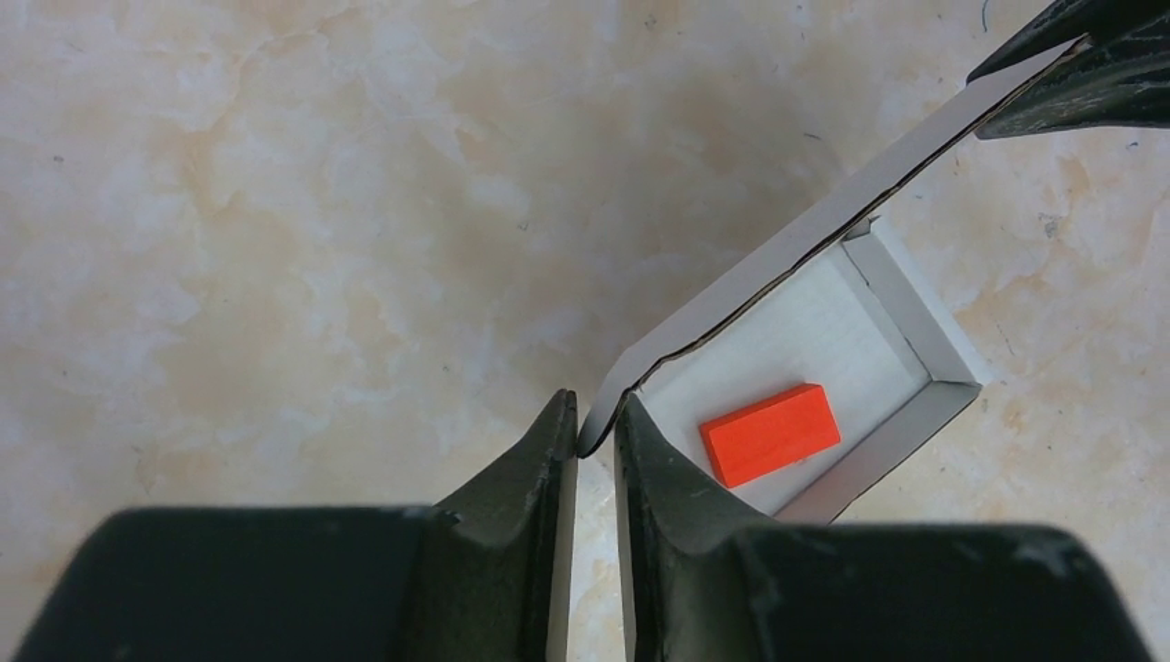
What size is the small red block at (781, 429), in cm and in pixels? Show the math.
True size ≈ 5.2 cm
Edge pixels: (710, 458), (830, 411)
Apparent size = √((830 - 710)² + (458 - 411)²) = 129 px
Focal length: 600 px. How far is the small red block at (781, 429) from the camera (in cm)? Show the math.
Distance from the camera = focal length · true size / apparent size = 600 · 5.2 / 129 = 24.2 cm
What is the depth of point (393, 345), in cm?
22.9
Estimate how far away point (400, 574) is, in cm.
3.2
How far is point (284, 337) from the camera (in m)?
0.224
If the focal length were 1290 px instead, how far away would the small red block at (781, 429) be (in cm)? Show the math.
Distance from the camera = focal length · true size / apparent size = 1290 · 5.2 / 129 = 52.0 cm
